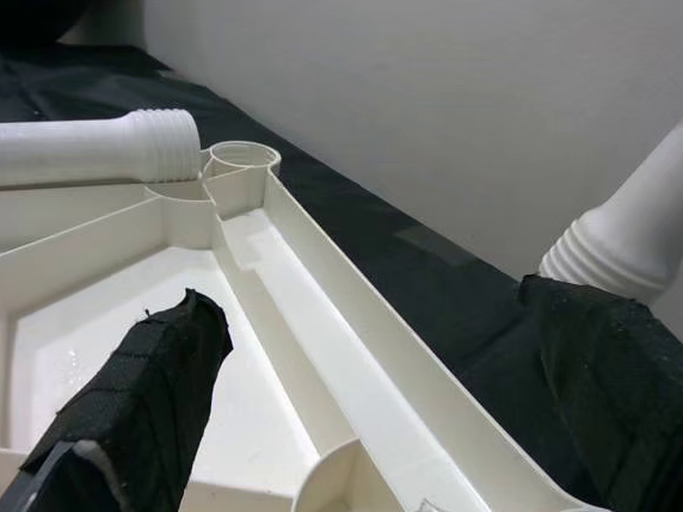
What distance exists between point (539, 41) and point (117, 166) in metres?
0.318

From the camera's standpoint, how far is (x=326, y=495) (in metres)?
0.188

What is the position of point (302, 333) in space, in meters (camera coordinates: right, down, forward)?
(-0.022, 0.044, 0.272)

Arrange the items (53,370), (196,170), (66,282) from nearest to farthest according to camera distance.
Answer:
(53,370) < (66,282) < (196,170)

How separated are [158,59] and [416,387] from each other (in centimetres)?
79.0

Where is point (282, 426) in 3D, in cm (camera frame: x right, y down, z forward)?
(-2.8, 8.0, 22.7)

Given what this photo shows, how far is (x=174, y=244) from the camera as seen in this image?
13.31 inches

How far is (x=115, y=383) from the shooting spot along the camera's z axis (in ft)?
0.220

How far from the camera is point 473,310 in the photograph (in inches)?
13.69

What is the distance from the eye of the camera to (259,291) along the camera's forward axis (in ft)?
0.931

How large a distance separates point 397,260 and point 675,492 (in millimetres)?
340

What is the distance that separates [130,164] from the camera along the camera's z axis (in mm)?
317

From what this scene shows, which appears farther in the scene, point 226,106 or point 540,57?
point 226,106

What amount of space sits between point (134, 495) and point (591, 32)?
0.391 meters

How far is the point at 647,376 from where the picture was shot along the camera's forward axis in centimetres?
6.9

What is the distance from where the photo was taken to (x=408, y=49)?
44.8cm

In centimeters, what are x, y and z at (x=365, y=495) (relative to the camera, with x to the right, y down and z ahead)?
(0.9, 9.1, 18.2)

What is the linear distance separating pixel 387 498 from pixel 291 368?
8.7 centimetres

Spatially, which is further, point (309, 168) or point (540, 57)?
point (309, 168)

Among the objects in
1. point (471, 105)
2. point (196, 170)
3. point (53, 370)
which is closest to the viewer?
point (53, 370)

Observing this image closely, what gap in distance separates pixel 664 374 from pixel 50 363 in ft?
0.846

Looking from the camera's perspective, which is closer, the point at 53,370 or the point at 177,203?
the point at 53,370

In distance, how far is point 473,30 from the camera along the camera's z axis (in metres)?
0.401
